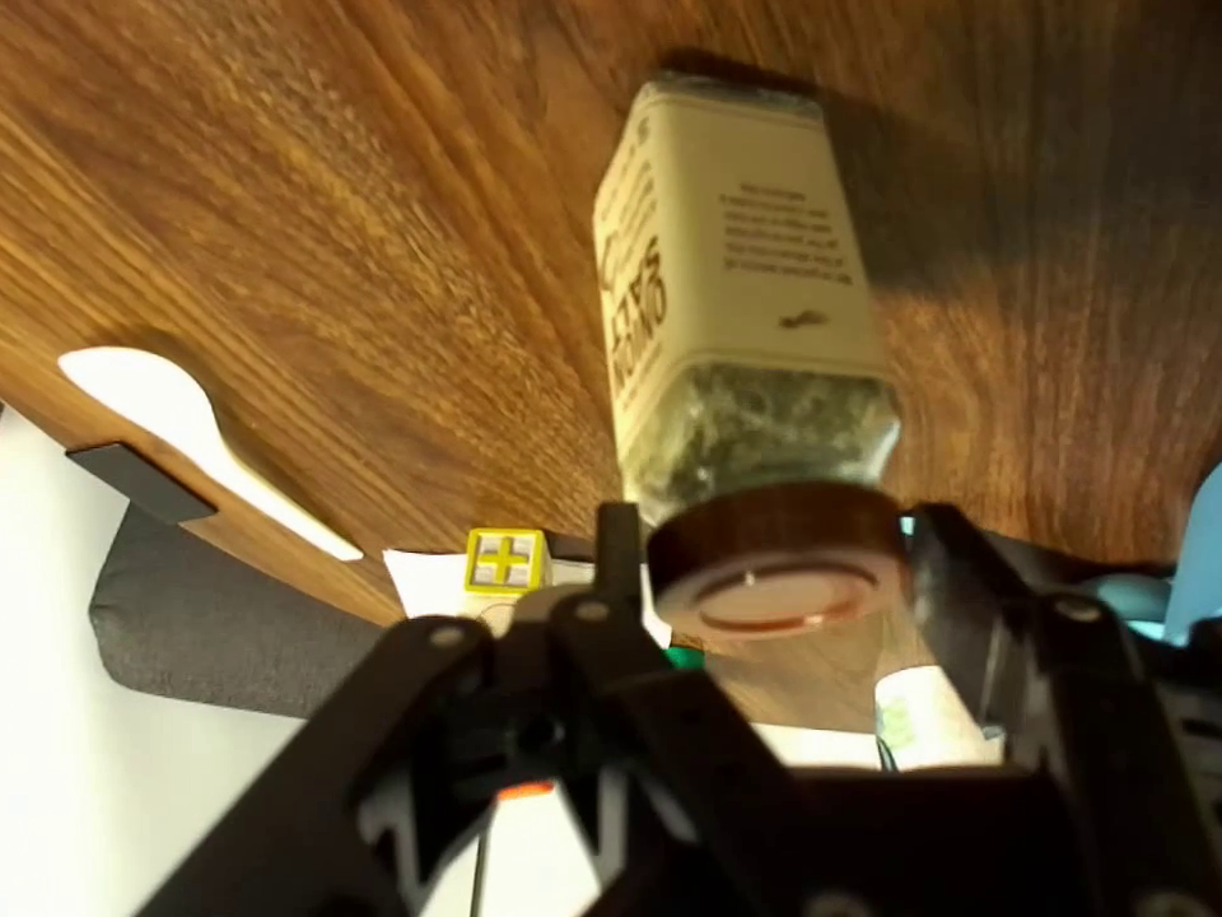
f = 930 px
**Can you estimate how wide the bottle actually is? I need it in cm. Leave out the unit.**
5.1

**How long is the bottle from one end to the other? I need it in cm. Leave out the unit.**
11.3

